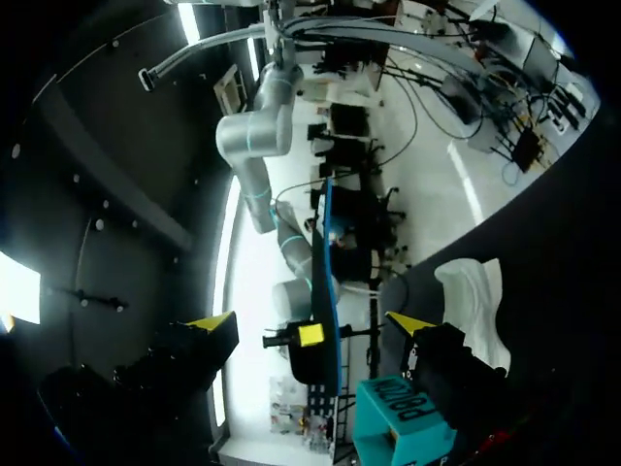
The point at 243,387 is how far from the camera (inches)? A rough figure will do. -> 102 in.
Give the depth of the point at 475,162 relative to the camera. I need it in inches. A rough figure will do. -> 38 in.
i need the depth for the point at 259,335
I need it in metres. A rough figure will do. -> 2.91 m.
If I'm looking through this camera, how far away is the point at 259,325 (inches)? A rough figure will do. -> 117 in.
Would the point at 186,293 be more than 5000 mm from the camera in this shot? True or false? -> False.
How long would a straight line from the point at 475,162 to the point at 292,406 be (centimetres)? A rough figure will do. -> 377 cm.
